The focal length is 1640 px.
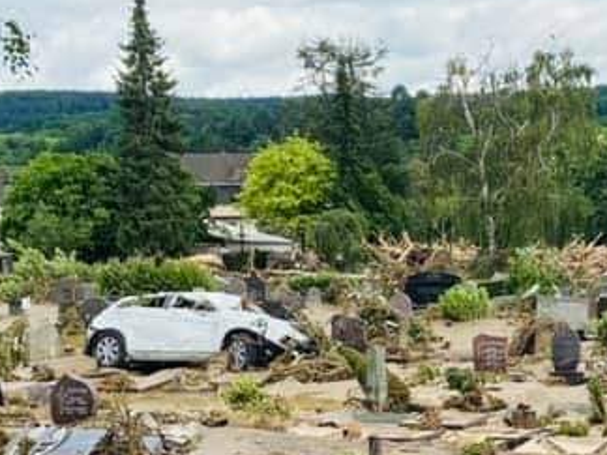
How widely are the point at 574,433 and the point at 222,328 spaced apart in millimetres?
9720

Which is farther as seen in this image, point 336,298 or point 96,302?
point 336,298

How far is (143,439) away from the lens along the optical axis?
42.5ft

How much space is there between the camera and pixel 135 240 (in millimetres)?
59617

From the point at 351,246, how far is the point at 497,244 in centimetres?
508

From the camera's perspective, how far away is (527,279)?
4429 centimetres

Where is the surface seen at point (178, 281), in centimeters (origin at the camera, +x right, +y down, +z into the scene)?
(-310, 138, 4220)

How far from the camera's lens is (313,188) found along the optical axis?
68.2 meters

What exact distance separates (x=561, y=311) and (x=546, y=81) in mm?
24748

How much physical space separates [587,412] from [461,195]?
1417 inches

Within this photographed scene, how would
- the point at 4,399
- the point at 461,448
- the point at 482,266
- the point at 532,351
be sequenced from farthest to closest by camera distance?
the point at 482,266, the point at 532,351, the point at 4,399, the point at 461,448

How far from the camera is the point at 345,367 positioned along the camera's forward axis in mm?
25644

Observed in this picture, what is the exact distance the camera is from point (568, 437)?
18496 mm

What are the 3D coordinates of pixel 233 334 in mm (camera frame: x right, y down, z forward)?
(-1137, 1755, 27234)

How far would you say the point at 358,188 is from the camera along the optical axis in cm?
6915

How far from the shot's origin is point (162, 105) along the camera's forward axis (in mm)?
60988

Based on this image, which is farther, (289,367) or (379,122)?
(379,122)

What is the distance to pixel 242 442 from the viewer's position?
18824 mm

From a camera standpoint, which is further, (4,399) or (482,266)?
(482,266)

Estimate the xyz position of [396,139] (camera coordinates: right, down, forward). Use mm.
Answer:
(4191, -3989, 74490)

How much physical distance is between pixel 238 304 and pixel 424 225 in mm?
31689

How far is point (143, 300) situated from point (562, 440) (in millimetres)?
11802

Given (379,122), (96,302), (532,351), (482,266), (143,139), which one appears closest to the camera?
(532,351)
